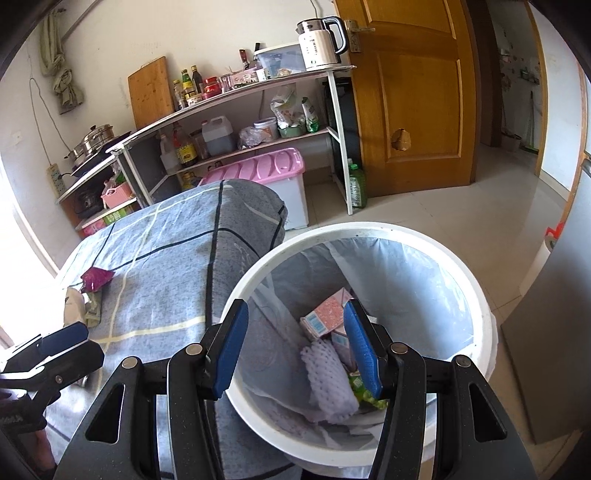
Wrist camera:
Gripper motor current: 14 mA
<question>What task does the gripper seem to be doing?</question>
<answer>putting rubbish in a bin</answer>
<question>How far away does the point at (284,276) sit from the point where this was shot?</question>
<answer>10.1 in</answer>
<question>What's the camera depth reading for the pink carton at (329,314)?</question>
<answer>10.3 in</answer>
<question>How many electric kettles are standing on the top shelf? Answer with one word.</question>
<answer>One</answer>
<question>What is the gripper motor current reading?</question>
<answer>14 mA</answer>
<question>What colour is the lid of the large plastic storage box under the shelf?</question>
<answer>pink</answer>
